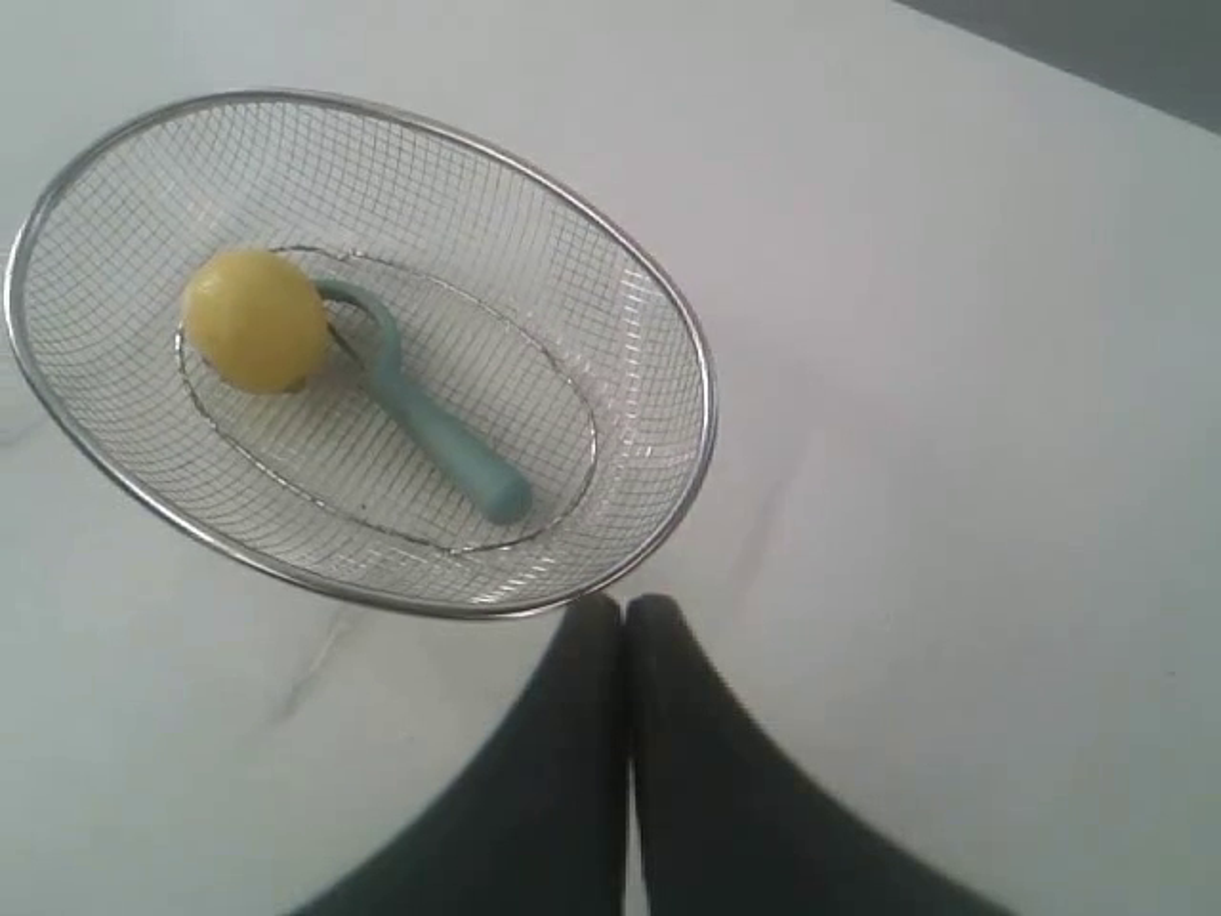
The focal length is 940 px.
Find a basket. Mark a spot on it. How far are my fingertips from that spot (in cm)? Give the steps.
Where the fingertips would meet: at (605, 666), depth ≈ 12.0 cm
Basket: at (649, 323), depth ≈ 43.3 cm
Forward = object depth - fingertip depth = 43.3 - 12.0 = 31.3 cm
Right of the fingertips ≈ 1.9 cm
Down from the fingertips ≈ -7.5 cm
Straight-line distance = √(forward² + right² + down²) = √(31.3² + 1.9² + (-7.5)²) = 32.2 cm
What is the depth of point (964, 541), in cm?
45.5
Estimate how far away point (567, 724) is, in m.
0.09
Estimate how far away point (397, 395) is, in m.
0.44
